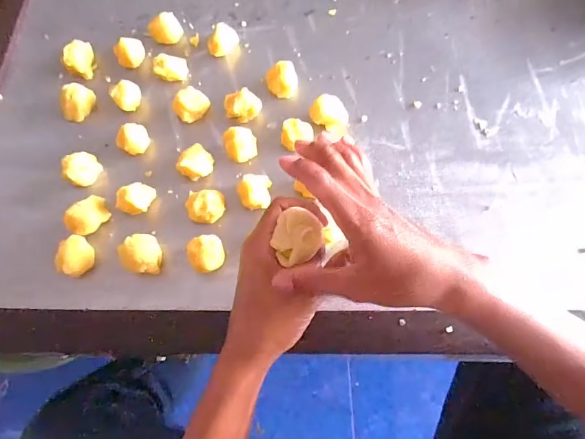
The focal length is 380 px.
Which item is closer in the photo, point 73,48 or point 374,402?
point 73,48

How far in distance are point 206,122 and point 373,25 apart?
225 mm

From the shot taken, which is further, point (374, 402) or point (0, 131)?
point (374, 402)

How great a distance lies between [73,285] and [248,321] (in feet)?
0.635

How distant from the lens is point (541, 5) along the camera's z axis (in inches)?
17.69

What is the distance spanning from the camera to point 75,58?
0.417m

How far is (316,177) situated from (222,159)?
19.9 cm

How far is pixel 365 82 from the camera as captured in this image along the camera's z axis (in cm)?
42.0

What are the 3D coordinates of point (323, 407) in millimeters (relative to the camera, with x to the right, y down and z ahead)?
(78, 477, 971)

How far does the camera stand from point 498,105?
39.9cm

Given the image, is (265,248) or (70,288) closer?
(265,248)

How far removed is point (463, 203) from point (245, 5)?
1.136 feet

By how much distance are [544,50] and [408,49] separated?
152 millimetres

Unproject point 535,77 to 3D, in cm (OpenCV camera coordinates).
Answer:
(26.1, -15.3, 41.1)

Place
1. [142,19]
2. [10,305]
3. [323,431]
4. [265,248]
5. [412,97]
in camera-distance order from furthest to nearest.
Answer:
[323,431] → [142,19] → [412,97] → [10,305] → [265,248]

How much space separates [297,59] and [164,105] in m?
0.158

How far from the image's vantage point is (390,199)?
1.219 feet

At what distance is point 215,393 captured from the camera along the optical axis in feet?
0.878

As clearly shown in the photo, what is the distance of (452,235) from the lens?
353 millimetres

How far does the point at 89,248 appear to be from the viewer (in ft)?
1.145

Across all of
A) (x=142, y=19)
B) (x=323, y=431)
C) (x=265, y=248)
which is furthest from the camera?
(x=323, y=431)

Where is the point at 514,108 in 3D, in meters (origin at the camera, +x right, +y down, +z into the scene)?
(0.231, -0.116, 0.398)

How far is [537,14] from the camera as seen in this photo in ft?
1.467
